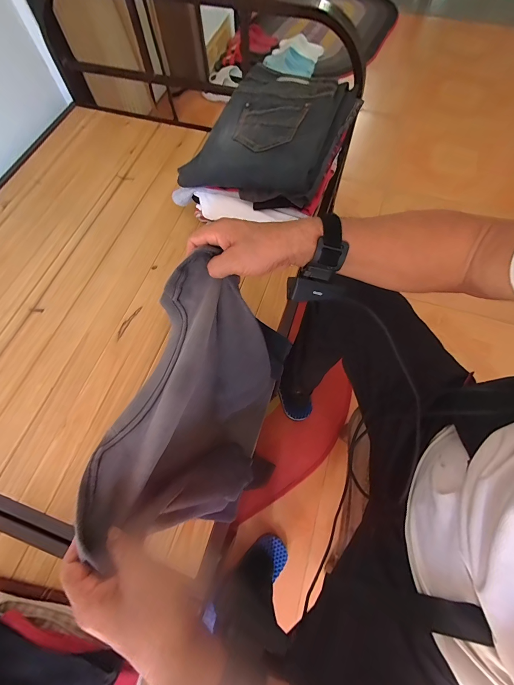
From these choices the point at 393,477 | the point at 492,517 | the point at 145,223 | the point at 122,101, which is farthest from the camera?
the point at 122,101

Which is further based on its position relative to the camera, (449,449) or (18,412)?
(18,412)

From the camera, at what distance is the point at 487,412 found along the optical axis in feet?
1.11

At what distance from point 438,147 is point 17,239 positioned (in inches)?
63.86

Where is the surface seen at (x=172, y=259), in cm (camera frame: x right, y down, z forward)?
(-17.9, -17.5, 63.7)

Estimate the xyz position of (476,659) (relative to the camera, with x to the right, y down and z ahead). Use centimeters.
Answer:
(21.4, 30.9, 29.4)

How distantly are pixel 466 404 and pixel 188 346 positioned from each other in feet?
1.10

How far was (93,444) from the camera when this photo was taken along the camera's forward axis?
19.54 inches

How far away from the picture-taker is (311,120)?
0.55m

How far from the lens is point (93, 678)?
32.2cm

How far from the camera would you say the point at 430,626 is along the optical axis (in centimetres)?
32.0

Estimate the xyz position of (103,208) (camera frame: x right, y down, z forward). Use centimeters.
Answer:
(-36.0, -31.4, 70.5)

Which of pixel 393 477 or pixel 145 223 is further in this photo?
pixel 145 223

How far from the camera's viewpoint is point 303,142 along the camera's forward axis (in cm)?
53.4

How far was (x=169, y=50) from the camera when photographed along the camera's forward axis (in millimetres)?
1290

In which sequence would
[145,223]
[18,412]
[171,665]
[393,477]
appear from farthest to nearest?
[145,223] > [18,412] > [393,477] > [171,665]

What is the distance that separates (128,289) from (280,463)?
2.002 feet

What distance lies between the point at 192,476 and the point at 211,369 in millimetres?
139

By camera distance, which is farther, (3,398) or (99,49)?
(99,49)

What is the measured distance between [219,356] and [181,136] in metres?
0.68

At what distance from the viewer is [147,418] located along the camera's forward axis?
1.160 ft

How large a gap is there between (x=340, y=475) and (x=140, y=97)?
5.158ft

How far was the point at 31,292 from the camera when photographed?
2.034 ft
